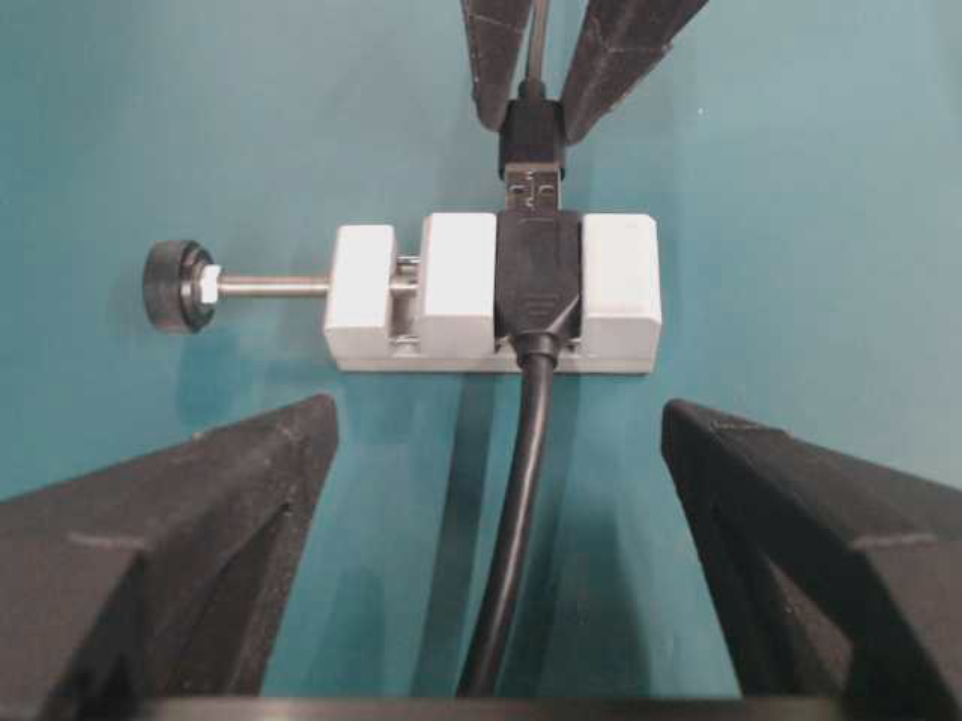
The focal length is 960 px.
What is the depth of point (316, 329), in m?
0.20
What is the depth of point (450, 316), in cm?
16.5
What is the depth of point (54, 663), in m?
0.09
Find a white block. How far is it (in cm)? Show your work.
Position in the image: (456, 284)
Edges: (455, 358), (457, 214)
Span in pixels = √((457 - 455)² + (358 - 214)²) = 144 px
Actual span ≈ 2.6 cm
Distance = focal length · actual span / span in pixels = 960 · 2.6 / 144 = 17.3 cm
